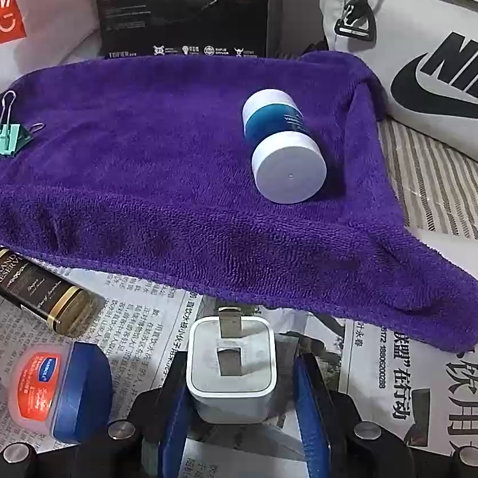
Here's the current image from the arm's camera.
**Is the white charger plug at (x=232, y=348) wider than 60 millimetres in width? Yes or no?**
no

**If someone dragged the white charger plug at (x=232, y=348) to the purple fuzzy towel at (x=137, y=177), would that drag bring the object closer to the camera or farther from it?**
farther

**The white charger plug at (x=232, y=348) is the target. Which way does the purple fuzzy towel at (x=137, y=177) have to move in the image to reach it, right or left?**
right

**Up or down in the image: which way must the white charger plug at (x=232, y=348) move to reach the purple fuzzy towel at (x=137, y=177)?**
up

